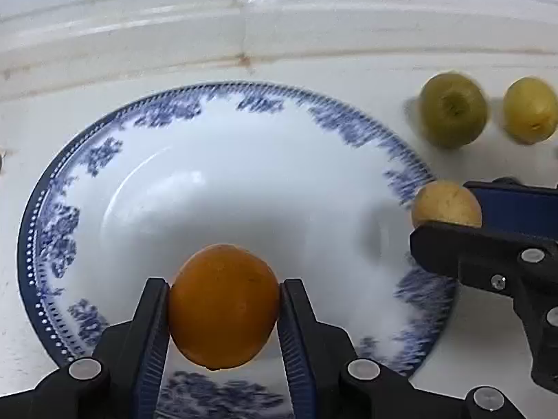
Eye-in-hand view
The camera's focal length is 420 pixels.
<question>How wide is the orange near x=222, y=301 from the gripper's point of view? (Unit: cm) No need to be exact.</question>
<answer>The orange near x=222, y=301: about 3 cm.</answer>
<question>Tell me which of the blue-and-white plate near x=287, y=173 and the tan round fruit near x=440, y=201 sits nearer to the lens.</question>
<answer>The tan round fruit is nearer the lens.</answer>
